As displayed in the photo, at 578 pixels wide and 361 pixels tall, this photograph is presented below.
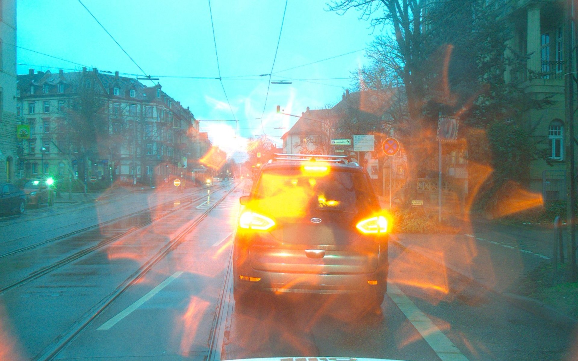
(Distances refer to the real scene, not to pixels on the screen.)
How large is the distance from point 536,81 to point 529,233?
37.9ft

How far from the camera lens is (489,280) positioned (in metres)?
7.65

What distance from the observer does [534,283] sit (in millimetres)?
7193

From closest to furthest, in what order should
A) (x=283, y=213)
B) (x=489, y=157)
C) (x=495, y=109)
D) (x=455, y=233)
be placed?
(x=283, y=213) → (x=455, y=233) → (x=489, y=157) → (x=495, y=109)

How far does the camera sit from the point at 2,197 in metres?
20.5

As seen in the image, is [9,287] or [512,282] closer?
[9,287]

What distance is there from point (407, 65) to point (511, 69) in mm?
11938

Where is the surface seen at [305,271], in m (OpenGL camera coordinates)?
(0.12, -0.94, -5.09)

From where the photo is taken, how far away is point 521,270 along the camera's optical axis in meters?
8.15

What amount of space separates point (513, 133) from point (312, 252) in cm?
1383

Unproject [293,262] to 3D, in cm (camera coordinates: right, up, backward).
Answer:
(-1, -86, -520)

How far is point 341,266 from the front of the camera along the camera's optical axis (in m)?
5.09

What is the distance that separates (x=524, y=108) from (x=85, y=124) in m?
53.2

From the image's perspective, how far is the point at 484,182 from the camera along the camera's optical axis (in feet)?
55.3

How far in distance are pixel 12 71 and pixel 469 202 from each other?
110 ft

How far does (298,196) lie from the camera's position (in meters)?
5.26

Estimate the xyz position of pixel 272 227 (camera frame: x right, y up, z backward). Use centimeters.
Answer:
(-23, -51, -522)

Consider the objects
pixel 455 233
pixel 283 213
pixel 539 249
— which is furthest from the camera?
pixel 455 233

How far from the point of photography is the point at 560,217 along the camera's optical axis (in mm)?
15951

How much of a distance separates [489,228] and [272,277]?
10946mm

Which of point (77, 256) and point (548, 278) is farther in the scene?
point (77, 256)

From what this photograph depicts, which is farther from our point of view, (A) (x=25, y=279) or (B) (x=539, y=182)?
(B) (x=539, y=182)

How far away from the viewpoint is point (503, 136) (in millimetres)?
16367
